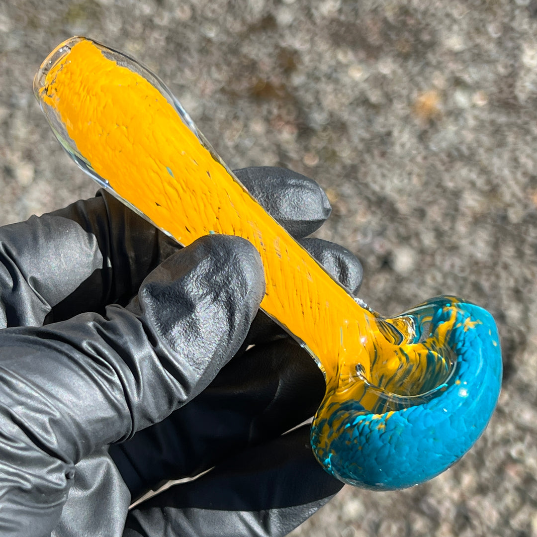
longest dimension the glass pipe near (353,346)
Estimated 10.0 centimetres.
